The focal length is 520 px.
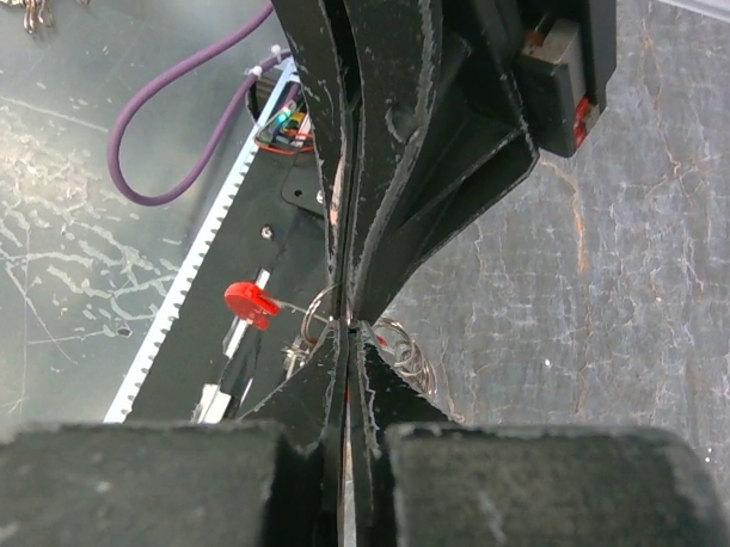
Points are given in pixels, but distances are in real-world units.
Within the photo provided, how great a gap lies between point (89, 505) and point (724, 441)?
0.466 metres

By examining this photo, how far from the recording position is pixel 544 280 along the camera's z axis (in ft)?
1.358

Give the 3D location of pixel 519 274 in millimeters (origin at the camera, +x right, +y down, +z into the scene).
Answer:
(123, 0, 414)

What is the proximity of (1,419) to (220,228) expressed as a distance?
21.2 centimetres

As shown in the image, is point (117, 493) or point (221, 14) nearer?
point (117, 493)

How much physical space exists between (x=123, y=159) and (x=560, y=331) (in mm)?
382

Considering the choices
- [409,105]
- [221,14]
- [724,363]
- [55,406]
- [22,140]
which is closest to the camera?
[409,105]

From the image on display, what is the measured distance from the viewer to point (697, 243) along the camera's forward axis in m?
0.426

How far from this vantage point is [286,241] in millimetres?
411

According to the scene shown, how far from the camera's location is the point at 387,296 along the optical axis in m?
0.169

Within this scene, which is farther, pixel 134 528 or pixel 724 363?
pixel 724 363

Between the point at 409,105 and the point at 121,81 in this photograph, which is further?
the point at 121,81

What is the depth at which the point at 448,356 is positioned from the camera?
395 mm

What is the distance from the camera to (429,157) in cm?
14.4

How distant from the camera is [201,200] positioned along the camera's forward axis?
1.381ft

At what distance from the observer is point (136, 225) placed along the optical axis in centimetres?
41.3

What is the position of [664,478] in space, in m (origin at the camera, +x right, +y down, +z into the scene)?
(0.019, 0.013, 0.032)

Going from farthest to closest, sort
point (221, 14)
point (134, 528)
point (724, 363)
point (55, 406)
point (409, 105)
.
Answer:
point (221, 14) > point (724, 363) > point (55, 406) > point (409, 105) > point (134, 528)

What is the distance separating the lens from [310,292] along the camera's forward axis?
402 millimetres

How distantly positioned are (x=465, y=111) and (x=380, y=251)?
0.151 ft

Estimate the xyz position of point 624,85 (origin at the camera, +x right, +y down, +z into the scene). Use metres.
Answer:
(0.232, -0.169, 0.465)

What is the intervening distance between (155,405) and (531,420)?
0.277m

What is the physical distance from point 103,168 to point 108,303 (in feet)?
0.383
